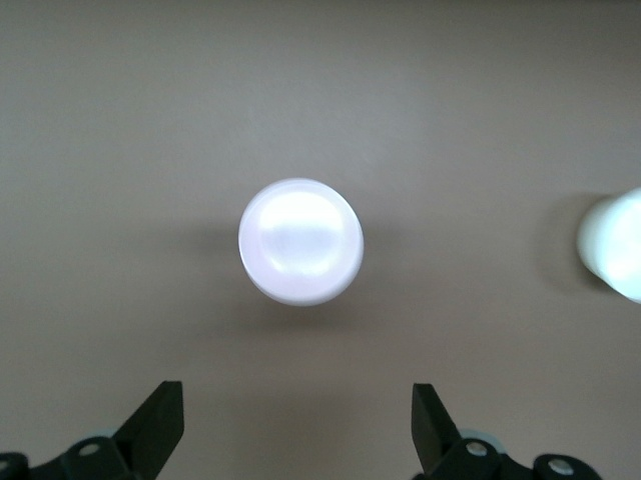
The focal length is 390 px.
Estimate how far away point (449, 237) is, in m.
0.424
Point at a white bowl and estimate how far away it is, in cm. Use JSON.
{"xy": [615, 246], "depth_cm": 40.1}
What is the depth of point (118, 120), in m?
0.387
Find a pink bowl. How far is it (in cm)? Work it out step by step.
Location: (301, 242)
Opposite edges: (292, 179), (309, 304)
Apparent size = √((309 − 292)² + (304 − 179)²) = 126 px
Physical size ≈ 13.5 cm
Depth = focal length × physical size ÷ apparent size = 390 × 13.5 ÷ 126 = 41.8 cm
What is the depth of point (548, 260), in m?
0.434
